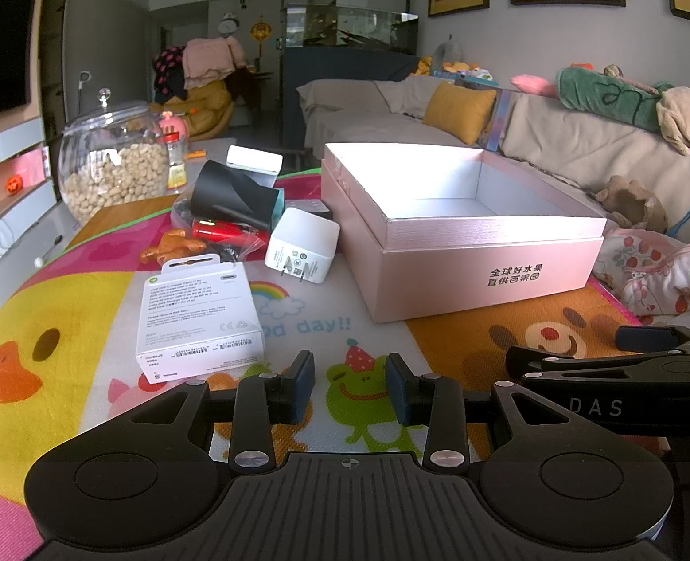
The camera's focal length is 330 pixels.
Question: Need depth of the mustard cushion @ 459,109 from the camera. Round it.
Answer: 1.2 m

Question: depth from camera for the long beige sofa @ 568,141
Round it.
Answer: 0.8 m

Question: How much distance separates the camera from the point at 593,64? Round it.
Answer: 0.8 m

